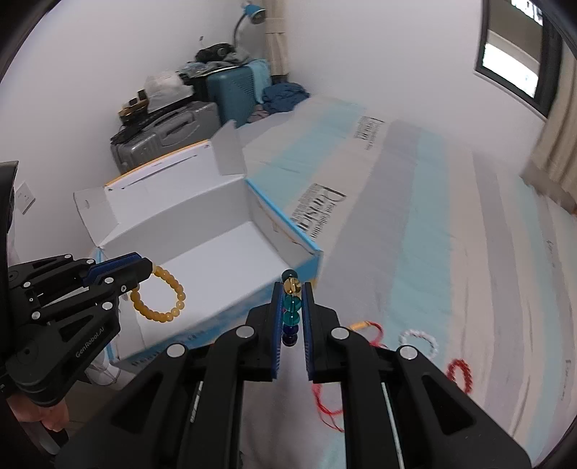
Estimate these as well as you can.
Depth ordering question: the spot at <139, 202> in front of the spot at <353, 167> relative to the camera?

yep

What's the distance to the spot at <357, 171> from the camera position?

approximately 67.3 cm

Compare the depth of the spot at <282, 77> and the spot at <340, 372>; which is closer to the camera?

the spot at <340, 372>

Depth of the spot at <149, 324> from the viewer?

approximately 32.7 cm

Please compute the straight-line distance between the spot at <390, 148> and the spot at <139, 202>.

approximately 88.8 cm

